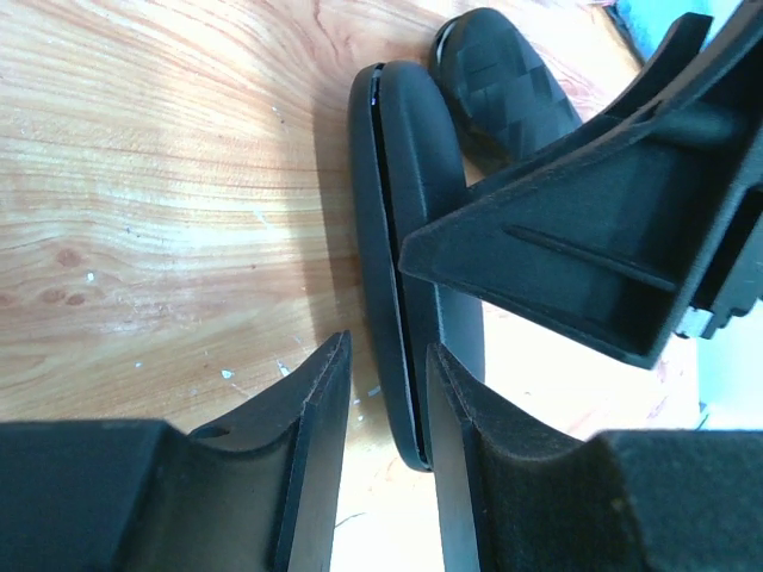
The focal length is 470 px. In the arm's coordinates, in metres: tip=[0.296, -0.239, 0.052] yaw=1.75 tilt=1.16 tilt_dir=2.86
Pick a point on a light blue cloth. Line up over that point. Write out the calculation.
Light blue cloth: at (647, 20)
Where the gripper would land: (307, 343)
Error right in the image ≈ 0.335 m
Error up in the image ≈ 0.292 m
Image right, in the arm's axes = (cos(yaw), sin(yaw)) = (cos(1.75), sin(1.75)) = (-0.178, 0.984)
Image up, in the arm's axes = (-sin(yaw), cos(yaw)) = (-0.984, -0.178)
Move = error right × image right + error up × image up = 0.335 × (-0.178, 0.984) + 0.292 × (-0.984, -0.178) = (-0.347, 0.278) m
New position = tip + move = (0.296, -0.239) + (-0.347, 0.278) = (-0.051, 0.039) m
Distance to move = √((-0.347)² + 0.278²) = 0.445 m
Lined up before the move (within 0.02 m)? 0.445 ≥ 0.02, so no
